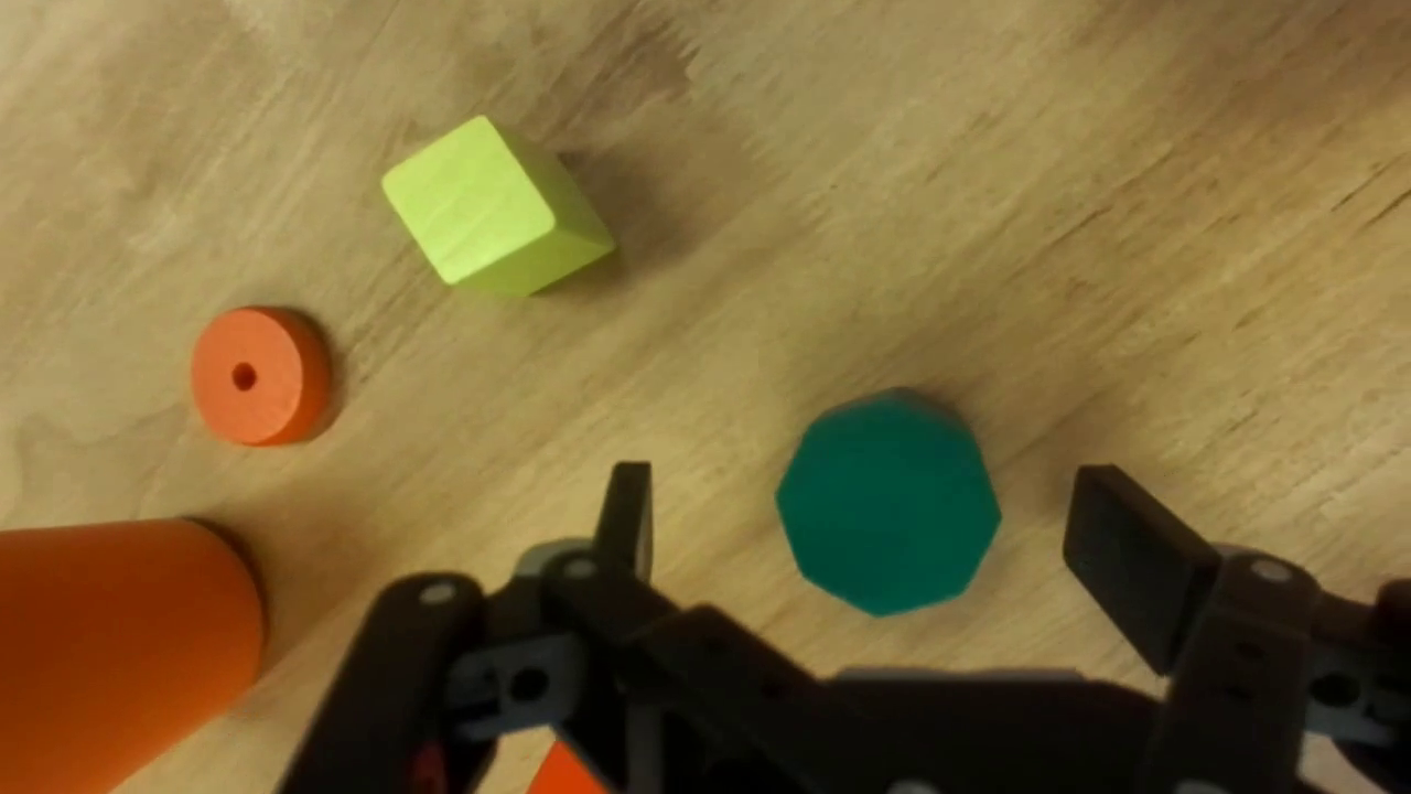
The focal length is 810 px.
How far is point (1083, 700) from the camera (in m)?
0.09
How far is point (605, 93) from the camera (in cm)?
19.2
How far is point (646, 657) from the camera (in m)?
0.09
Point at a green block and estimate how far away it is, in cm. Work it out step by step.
Location: (887, 508)
Edge pixels: (852, 401), (921, 608)
Apparent span = √((921 − 852)² + (608 − 401)²) = 218 px
Real span ≈ 3.9 cm
Depth = focal length × real span / apparent span = 810 × 3.9 / 218 = 14.5 cm
